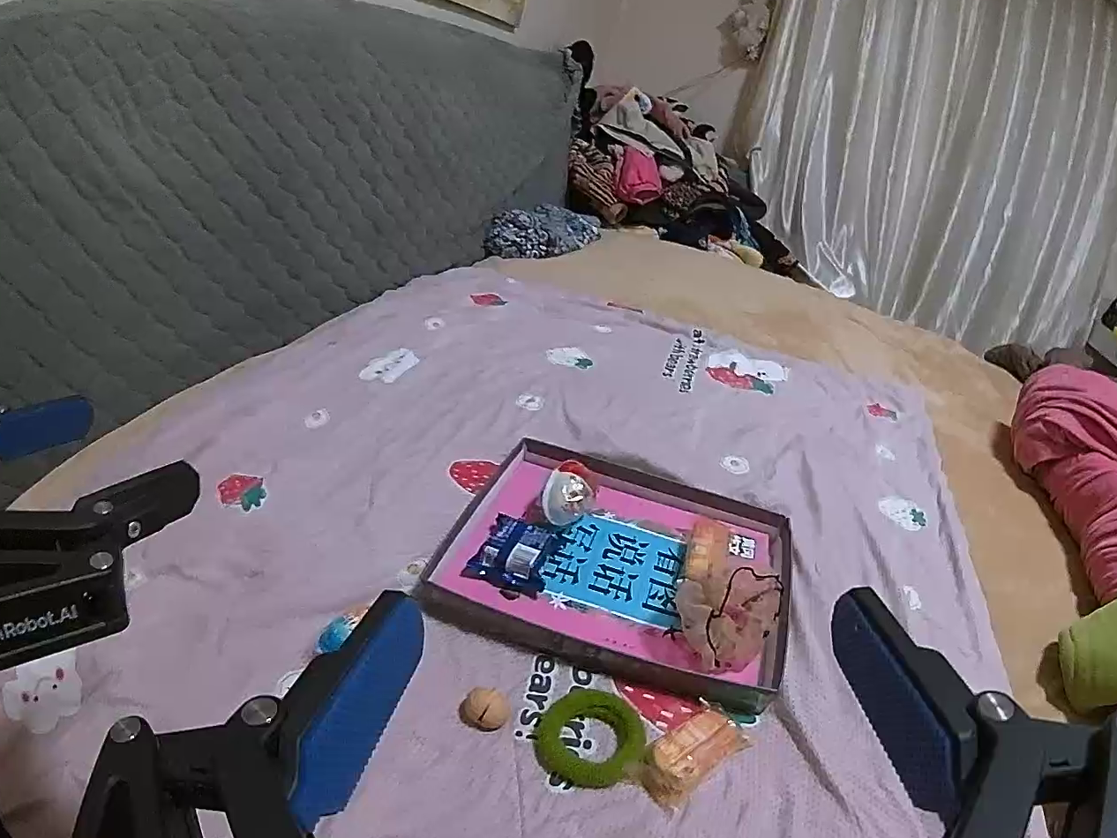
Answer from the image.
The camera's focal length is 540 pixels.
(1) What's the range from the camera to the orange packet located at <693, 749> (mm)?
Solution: I'd say 330 millimetres.
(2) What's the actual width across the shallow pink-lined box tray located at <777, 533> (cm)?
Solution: Probably around 32.2 centimetres.
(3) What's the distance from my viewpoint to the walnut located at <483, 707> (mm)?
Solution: Depth: 335 millimetres.
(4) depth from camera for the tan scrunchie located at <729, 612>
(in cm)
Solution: Depth: 43.0 centimetres.
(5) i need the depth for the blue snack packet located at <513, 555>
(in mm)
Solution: About 458 millimetres.
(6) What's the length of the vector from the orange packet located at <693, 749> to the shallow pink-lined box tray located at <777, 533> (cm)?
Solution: Best guess: 29.1 centimetres.
